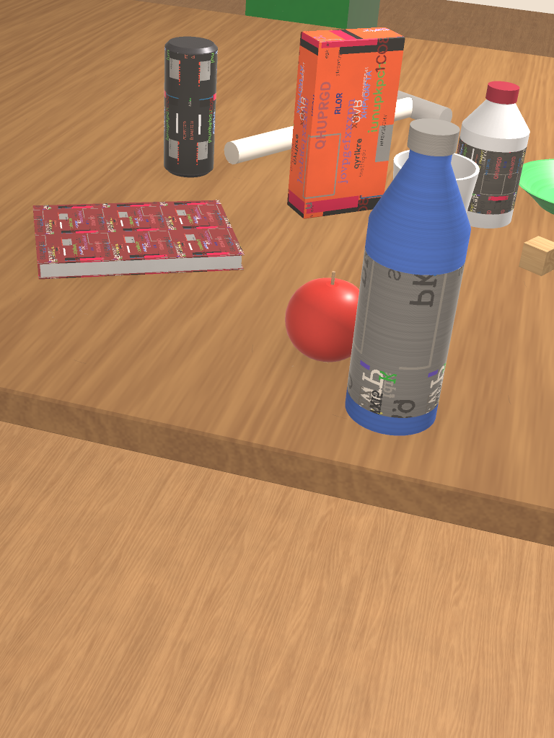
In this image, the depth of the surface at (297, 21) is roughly 291.3 cm.
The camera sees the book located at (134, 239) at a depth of 87.8 cm.
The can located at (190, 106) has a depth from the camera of 100.2 cm.
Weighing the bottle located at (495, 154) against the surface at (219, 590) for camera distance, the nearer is the bottle located at (495, 154).
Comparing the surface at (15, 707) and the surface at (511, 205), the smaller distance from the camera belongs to the surface at (511, 205).
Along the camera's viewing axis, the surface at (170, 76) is 99.3 cm out.
